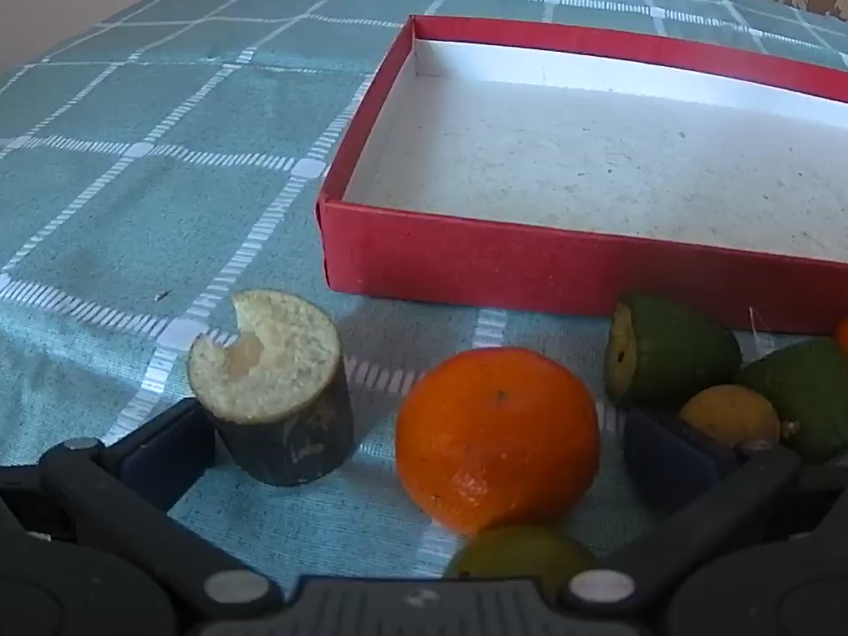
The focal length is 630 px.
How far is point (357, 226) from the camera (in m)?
0.172
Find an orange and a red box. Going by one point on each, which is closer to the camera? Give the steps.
Orange: pixel (500, 430), depth ≈ 11.6 cm
Red box: pixel (420, 253), depth ≈ 17.4 cm
Comparison: 11.6 < 17.4
Closer to the camera: orange
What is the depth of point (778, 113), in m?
0.308
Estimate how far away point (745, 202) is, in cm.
23.8
